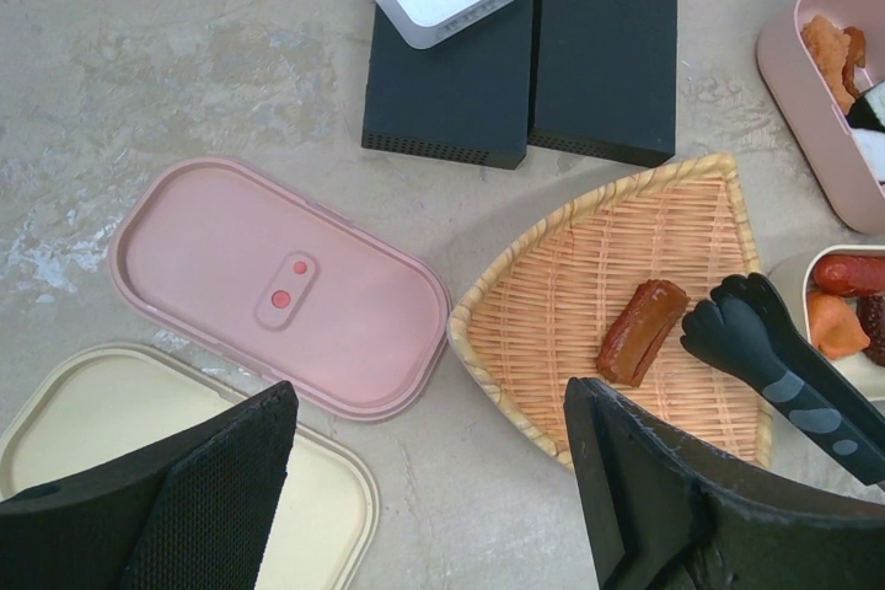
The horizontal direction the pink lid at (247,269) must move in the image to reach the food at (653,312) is right.
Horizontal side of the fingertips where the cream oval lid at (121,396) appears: left
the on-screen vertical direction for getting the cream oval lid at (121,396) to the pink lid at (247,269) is up
